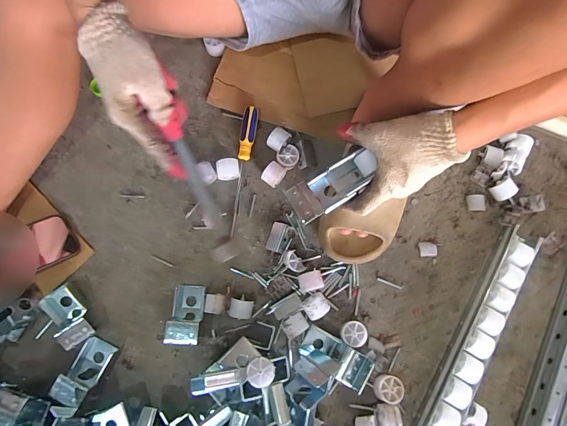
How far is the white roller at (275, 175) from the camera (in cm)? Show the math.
Opposite edges: (280, 165), (267, 184)
Actual span across the line of sight ≈ 3.7 cm
Span in pixels = √((280 − 267)² + (184 − 165)²) = 23 px
Focal length ≈ 340 px
Distance = focal length × actual span / span in pixels = 340 × 3.7 / 23 = 54.7 cm
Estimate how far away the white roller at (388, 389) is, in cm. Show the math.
Opposite edges: (372, 389), (404, 389)
Actual span across the line of sight ≈ 4.5 cm
Span in pixels = 404 − 372 = 32 px
Distance = focal length × actual span / span in pixels = 340 × 4.5 / 32 = 47.8 cm
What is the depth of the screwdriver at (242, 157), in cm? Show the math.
Opposite edges: (252, 105), (231, 237)
Actual span across the line of sight ≈ 20.9 cm
Span in pixels = √((252 − 231)² + (237 − 105)²) = 134 px
Distance = focal length × actual span / span in pixels = 340 × 20.9 / 134 = 53.0 cm
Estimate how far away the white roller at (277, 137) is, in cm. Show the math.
Opposite edges: (285, 130), (271, 148)
Actual span across the line of sight ≈ 3.8 cm
Span in pixels = √((285 − 271)² + (148 − 130)²) = 23 px
Distance = focal length × actual span / span in pixels = 340 × 3.8 / 23 = 56.2 cm
